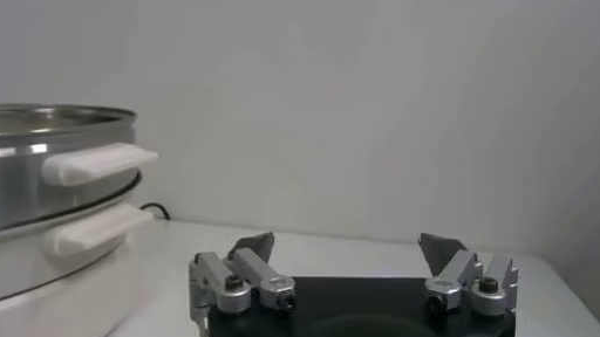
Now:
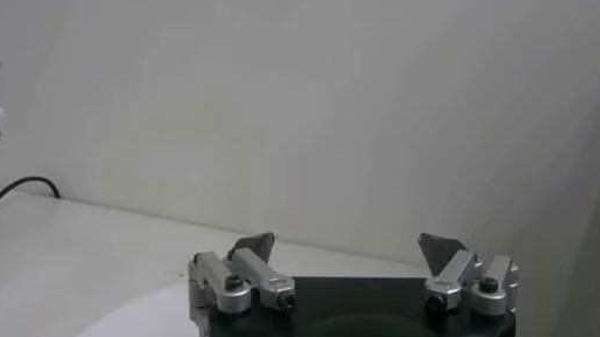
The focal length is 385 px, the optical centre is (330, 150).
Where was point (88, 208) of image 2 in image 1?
[196, 227]
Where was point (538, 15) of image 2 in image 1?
out of view
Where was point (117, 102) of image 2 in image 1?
[211, 130]
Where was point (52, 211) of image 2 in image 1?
[164, 231]
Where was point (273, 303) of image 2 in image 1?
on the gripper
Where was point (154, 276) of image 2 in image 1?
hidden
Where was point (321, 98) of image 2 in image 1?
[398, 105]
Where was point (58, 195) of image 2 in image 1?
[168, 217]
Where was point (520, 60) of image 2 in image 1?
[595, 43]
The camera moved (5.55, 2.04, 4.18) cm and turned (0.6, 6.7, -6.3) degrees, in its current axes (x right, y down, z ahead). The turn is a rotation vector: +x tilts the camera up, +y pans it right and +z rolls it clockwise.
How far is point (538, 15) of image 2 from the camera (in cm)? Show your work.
In image 1: out of view, so can't triangulate
Depth by eye ≈ 53.2 cm
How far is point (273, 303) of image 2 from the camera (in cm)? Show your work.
In image 1: it moves with the camera, so can't triangulate
Depth by eye ≈ 14.2 cm
